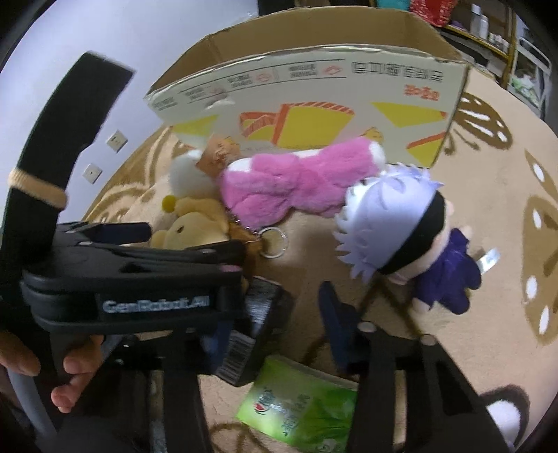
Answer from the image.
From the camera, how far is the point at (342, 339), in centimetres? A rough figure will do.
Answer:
7
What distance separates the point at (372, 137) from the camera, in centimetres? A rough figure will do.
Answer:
14
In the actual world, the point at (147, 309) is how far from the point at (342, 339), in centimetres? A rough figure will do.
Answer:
7
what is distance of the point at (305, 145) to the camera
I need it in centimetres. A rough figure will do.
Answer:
17
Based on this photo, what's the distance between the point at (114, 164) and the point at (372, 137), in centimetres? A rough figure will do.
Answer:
118
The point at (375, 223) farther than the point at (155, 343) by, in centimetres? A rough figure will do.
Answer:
5
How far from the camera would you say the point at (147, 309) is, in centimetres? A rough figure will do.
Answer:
6
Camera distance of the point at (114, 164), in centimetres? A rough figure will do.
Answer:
83
